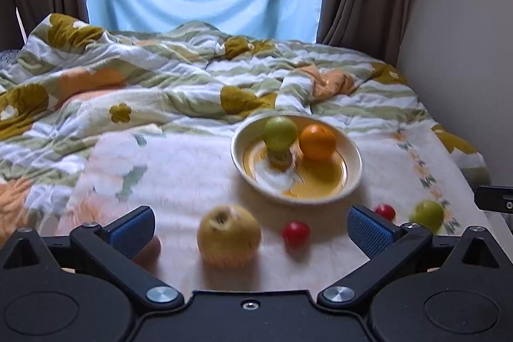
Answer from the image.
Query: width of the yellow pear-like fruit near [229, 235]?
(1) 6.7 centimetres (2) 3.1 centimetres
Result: 1
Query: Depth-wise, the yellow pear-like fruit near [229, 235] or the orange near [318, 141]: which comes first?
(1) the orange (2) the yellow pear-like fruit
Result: 2
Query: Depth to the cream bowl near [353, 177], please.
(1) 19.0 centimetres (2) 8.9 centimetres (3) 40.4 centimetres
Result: 3
